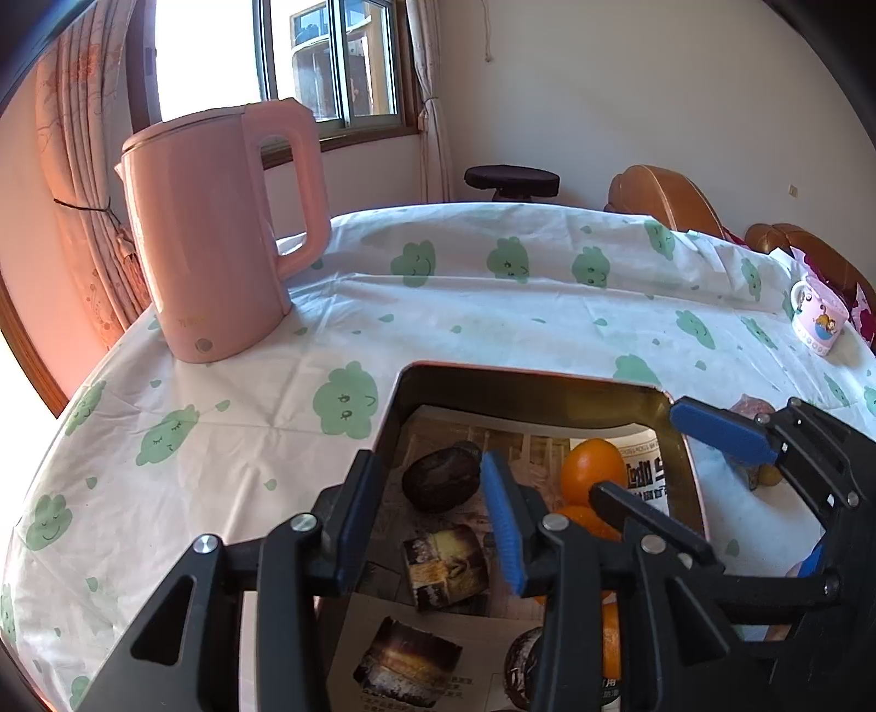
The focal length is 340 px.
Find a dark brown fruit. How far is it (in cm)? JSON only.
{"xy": [441, 482], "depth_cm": 14.4}
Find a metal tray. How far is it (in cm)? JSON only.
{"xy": [525, 389], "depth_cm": 17.1}
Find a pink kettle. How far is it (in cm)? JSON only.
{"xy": [219, 230], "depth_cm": 20.9}
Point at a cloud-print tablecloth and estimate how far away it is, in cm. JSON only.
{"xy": [492, 306], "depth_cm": 28.4}
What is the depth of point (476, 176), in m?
1.708
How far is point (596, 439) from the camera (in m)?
0.141
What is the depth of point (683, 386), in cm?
20.5
